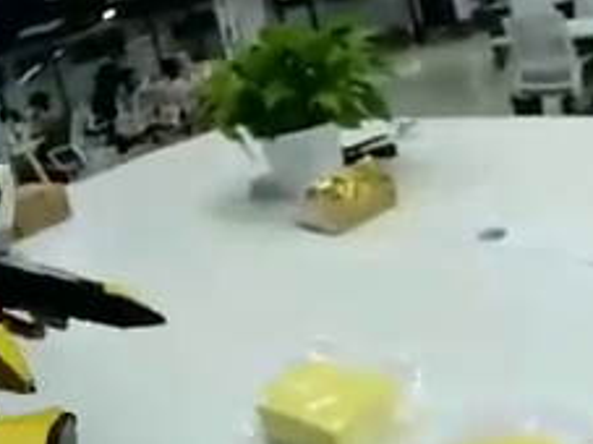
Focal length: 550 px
**The plant length? I need it in centimetres. Format: JSON**
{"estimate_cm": 33.0}

**Which is farther out, the plant or the yellow block at <327, 413>? Format: JSON**
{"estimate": "plant"}

**I'd like to know the width of the plant. I need it in centimetres. Format: JSON**
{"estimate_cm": 18.3}

